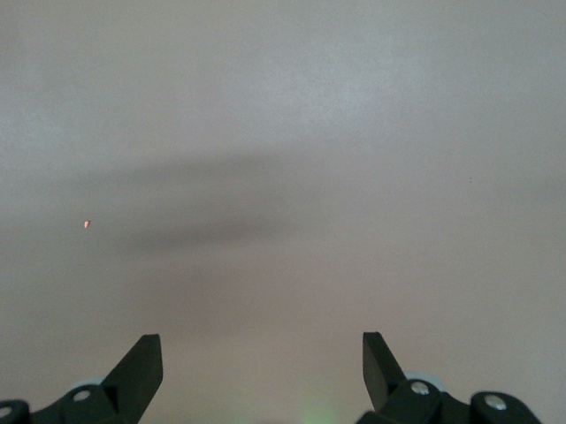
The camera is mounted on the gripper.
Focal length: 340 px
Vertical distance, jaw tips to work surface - 417 mm
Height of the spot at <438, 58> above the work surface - 0 mm
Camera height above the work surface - 561 mm
